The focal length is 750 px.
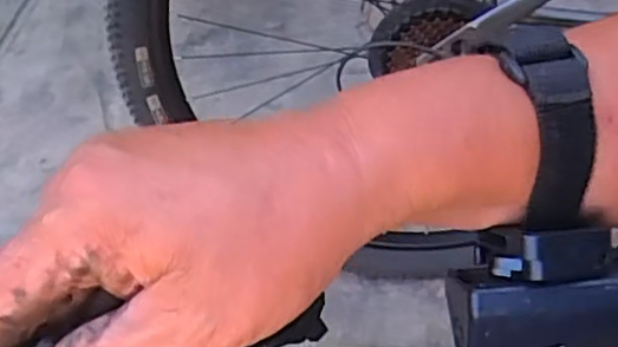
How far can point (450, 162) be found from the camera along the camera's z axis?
0.230 metres

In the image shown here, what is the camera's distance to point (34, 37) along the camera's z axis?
1362 mm

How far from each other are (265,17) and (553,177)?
1198 millimetres

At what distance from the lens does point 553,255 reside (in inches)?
9.82

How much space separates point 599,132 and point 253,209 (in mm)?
118

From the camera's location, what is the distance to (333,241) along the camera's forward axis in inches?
8.73

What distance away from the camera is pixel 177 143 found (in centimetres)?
22.0

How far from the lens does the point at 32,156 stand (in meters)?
1.152

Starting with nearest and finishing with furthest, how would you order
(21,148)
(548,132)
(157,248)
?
(157,248) → (548,132) → (21,148)

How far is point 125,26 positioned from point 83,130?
0.507 m

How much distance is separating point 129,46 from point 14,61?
671 millimetres

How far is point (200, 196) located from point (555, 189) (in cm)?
12.0

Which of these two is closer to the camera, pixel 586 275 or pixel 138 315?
pixel 138 315

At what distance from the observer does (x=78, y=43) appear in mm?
1357

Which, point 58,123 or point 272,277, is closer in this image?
point 272,277

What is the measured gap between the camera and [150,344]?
21.1cm

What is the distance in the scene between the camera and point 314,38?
1.323 metres

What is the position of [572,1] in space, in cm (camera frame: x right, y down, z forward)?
(25.8, -16.8, 72.4)

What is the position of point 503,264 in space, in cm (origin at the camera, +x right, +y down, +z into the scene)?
(6.6, 3.1, 25.6)

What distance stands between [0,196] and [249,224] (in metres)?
0.980

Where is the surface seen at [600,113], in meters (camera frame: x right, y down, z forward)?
(0.095, -0.020, 0.244)

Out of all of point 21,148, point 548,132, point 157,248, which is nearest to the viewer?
point 157,248

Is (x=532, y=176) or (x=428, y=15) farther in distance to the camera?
(x=428, y=15)
